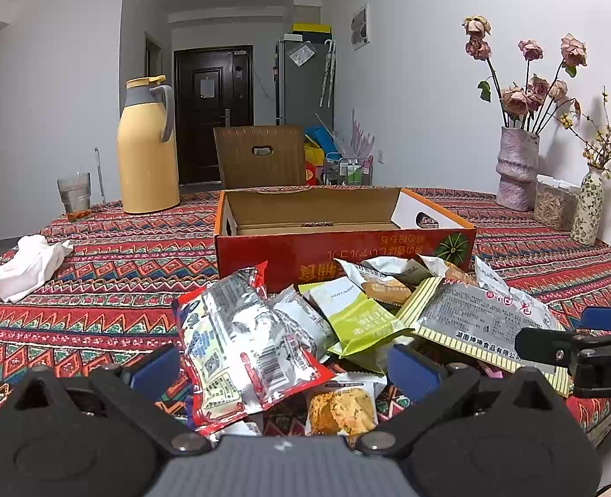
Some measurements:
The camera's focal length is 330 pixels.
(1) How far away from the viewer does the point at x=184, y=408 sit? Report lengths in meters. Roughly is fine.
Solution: 0.2 m from the camera.
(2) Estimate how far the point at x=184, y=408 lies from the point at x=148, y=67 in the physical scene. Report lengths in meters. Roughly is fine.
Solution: About 4.1 m, straight-line.
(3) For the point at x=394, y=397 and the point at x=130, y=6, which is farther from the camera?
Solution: The point at x=130, y=6 lies farther out.
